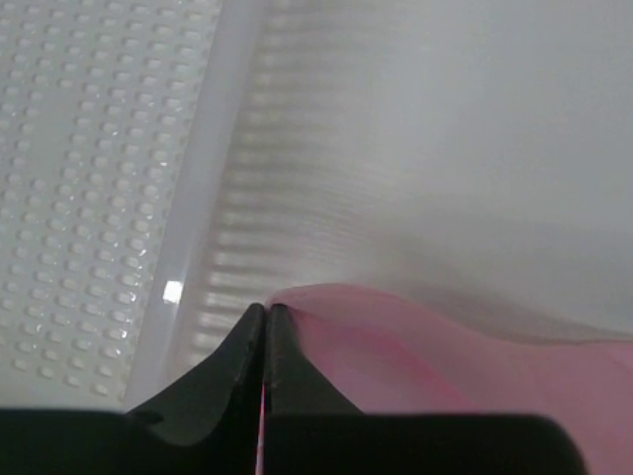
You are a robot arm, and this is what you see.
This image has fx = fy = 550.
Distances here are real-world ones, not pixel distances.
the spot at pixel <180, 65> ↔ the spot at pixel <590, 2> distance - 20.7 cm
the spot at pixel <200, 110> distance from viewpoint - 28.6 cm
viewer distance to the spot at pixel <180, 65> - 29.0 cm
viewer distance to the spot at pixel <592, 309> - 25.8 cm
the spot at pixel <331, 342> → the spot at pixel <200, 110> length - 13.7 cm
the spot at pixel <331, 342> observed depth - 26.2 cm
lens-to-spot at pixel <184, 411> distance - 7.8 cm
